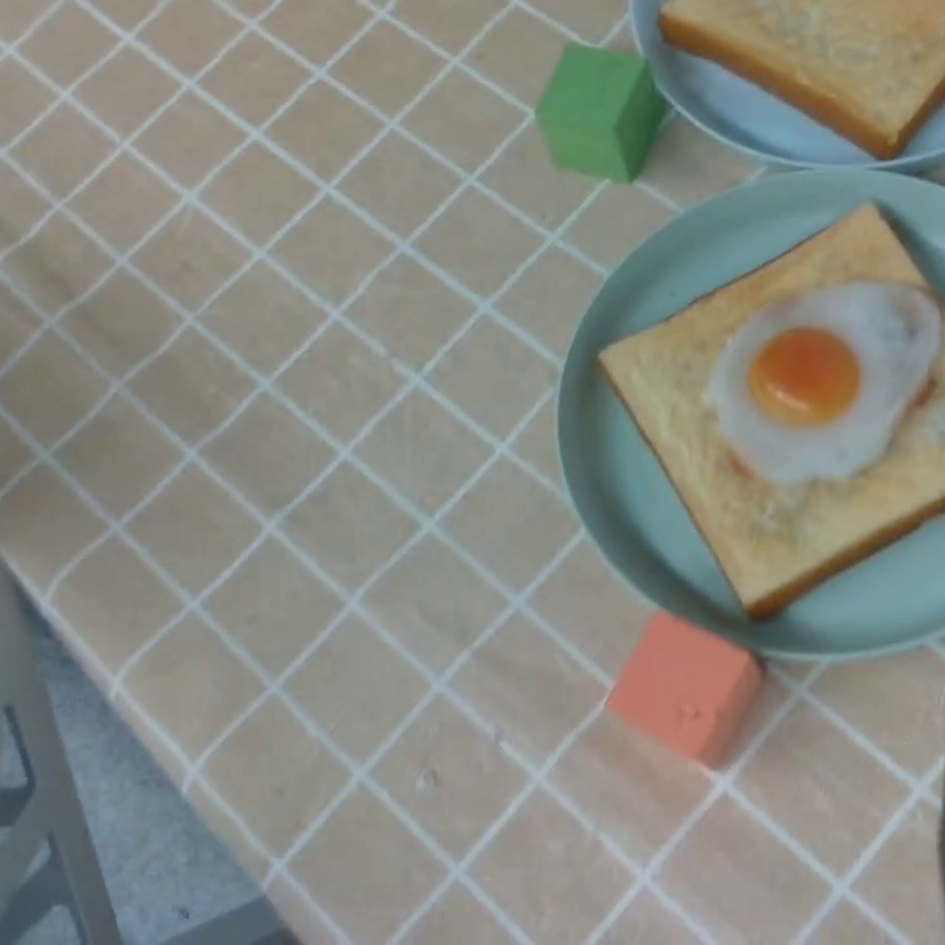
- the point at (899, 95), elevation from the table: 0.018 m
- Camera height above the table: 0.391 m
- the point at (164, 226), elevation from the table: 0.000 m
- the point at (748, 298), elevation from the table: 0.017 m
